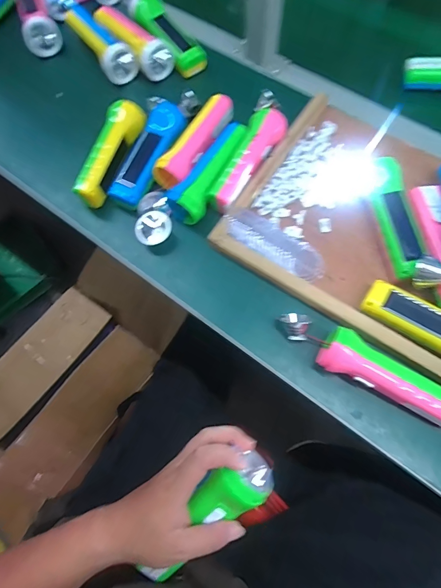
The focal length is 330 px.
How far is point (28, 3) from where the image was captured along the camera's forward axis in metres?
0.62

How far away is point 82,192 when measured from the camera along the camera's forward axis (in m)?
0.45

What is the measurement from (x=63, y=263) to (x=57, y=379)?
0.62 meters

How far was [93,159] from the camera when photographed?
461 mm

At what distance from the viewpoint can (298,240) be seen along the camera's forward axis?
1.452 feet

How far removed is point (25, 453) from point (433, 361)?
2.541 ft

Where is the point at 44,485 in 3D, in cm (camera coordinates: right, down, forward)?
(-39.0, 42.6, 74.2)

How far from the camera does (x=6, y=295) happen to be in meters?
1.09

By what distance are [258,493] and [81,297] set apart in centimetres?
74.8

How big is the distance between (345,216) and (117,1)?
0.62 metres

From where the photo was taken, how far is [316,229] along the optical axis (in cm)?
45.1

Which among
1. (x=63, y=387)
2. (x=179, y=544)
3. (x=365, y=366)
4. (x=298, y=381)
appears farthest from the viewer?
(x=63, y=387)

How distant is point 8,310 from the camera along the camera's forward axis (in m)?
1.11

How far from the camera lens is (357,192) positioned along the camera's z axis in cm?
46.2

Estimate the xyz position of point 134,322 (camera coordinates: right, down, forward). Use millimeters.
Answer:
(-220, 73, 854)

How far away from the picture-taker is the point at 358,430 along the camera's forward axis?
376 millimetres

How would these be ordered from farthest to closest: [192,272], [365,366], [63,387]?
[63,387]
[192,272]
[365,366]

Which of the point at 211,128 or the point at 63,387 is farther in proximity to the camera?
the point at 63,387

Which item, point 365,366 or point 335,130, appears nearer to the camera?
point 365,366

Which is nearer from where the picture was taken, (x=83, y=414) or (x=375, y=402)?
(x=375, y=402)

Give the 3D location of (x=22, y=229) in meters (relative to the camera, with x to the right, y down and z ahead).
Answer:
(-0.732, -0.239, 1.239)

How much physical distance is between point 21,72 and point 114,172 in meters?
0.35

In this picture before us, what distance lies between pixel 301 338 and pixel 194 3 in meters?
0.88
